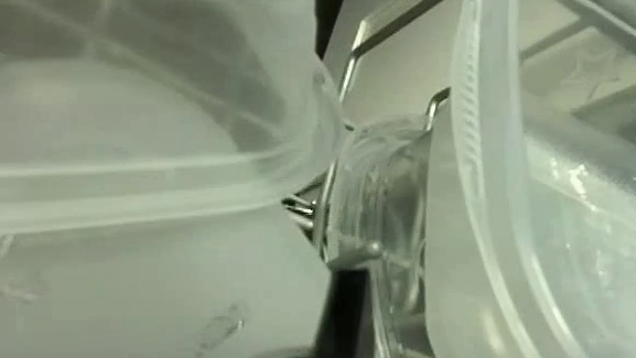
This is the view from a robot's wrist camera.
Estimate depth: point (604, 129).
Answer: Looks like 10.8 in.
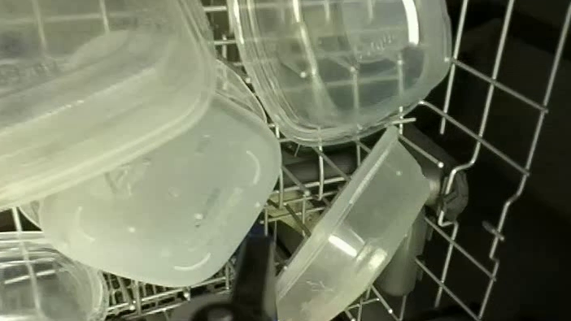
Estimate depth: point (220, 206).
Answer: Looks like 16.2 in.
